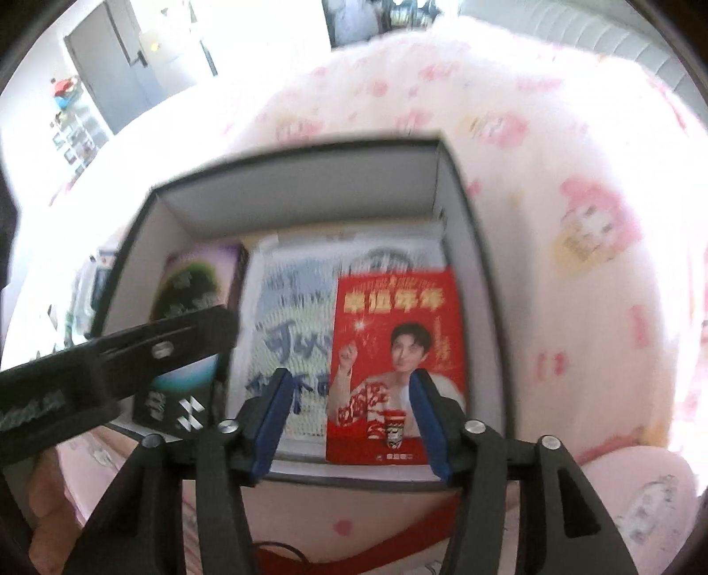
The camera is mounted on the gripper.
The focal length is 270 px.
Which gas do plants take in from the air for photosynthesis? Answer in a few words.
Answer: Carbon dioxide
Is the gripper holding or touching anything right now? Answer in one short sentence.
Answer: The gripper doesn't appear to be holding anything, as its fingers are apart in front of the open box.
Is it the spot at (413, 157) or the spot at (248, 220) that's farther from the camera?
Answer: the spot at (248, 220)
Give the depth of the red card seen at (398, 350) relative to the camera. Roughly is fine.
Answer: 17 cm
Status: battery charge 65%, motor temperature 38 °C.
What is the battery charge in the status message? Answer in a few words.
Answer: 65%
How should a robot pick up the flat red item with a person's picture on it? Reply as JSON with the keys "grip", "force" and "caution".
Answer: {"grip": "pinch it by opposite edges", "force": "light", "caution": "avoid bending or creasing it"}
Does the spot at (471, 358) lie farther from the camera than the spot at (240, 247)? Write 1 for yes and 0 for no.
Answer: 0
How much distance separates the camera from the open grey box seen at (305, 208)? Roughly is fine.
Answer: 25 cm
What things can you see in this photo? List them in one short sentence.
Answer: I can see an open box with a red printed card, a dark package and a pale package with Chinese writing in it, on pink and white patterned fabric, with gripper parts in front.
